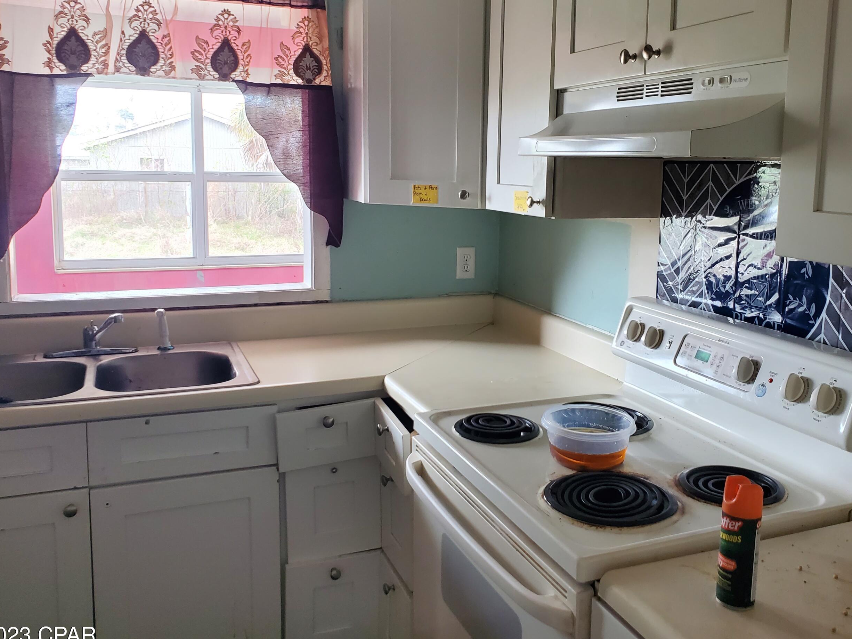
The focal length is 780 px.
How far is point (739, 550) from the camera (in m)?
1.076
